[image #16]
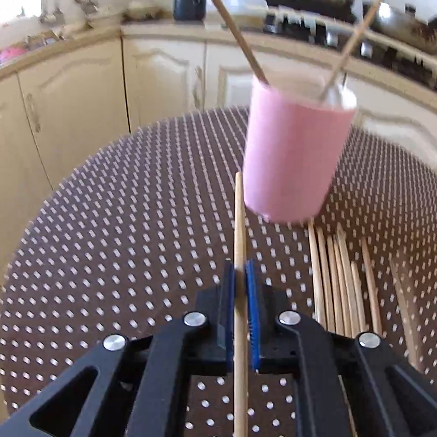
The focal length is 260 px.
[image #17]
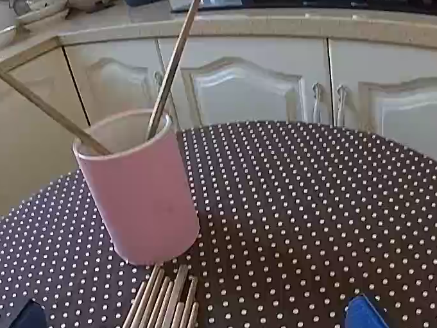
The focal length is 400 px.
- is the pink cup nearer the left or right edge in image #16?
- Right
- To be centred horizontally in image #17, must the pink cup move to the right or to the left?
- Right
